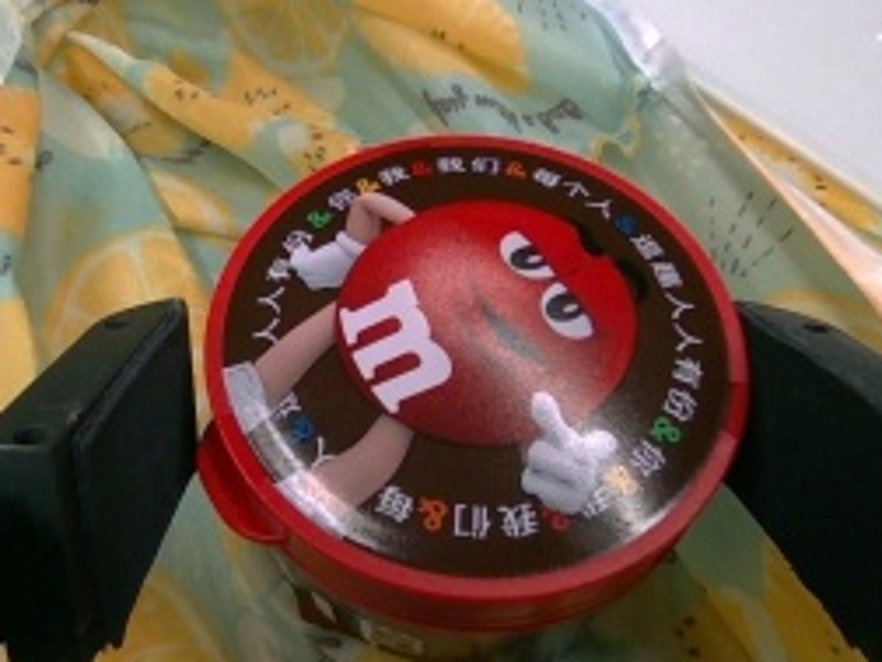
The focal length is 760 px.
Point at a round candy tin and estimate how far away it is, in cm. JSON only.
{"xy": [477, 376], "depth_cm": 7.3}
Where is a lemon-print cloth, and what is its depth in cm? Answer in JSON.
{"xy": [159, 50], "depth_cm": 18.6}
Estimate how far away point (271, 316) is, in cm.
7.8
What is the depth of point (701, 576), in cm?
12.8
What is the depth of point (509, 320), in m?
0.076
